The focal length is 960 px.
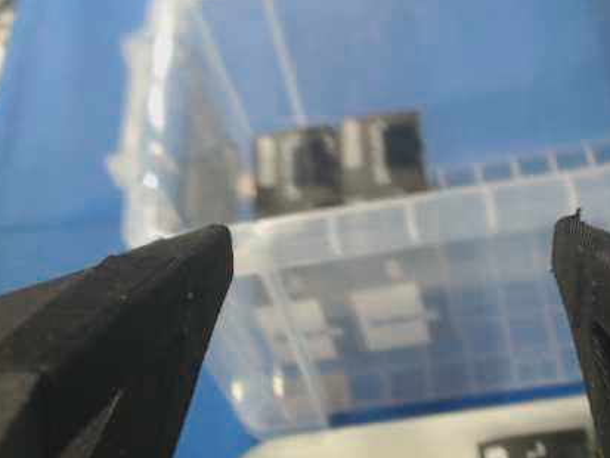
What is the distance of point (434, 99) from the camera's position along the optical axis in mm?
571

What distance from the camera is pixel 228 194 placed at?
19.90 inches

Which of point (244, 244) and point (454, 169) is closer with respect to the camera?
point (244, 244)

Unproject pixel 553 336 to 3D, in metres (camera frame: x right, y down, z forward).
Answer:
(0.115, 0.050, 0.439)

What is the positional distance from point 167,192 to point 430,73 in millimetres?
209

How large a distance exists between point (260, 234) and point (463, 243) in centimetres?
8.2

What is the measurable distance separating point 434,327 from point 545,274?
0.058m

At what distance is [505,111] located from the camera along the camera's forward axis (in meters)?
0.575

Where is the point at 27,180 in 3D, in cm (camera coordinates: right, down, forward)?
(-18.4, -3.2, 64.9)

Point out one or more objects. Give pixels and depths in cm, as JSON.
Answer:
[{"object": "case", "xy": [488, 212], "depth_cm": 35.7}]

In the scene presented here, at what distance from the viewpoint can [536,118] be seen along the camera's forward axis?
1.883ft

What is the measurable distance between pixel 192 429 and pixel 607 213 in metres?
0.252

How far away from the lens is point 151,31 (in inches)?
18.59

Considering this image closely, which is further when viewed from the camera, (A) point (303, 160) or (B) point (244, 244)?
(A) point (303, 160)

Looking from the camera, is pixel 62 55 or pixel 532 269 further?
pixel 62 55

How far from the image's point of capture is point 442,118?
581mm

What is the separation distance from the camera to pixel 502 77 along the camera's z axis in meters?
0.558

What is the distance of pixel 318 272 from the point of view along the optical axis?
0.393 meters
